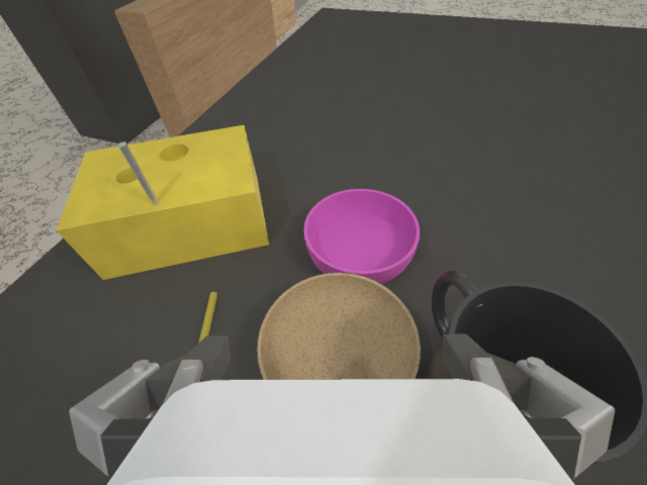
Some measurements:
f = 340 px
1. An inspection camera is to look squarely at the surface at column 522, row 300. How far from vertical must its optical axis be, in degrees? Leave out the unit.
90
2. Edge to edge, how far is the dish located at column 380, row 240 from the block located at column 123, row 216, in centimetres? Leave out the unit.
4
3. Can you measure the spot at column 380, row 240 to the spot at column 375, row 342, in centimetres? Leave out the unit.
11
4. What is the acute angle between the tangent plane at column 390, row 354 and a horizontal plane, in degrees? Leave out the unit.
35
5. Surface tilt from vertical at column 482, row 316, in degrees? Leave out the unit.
0
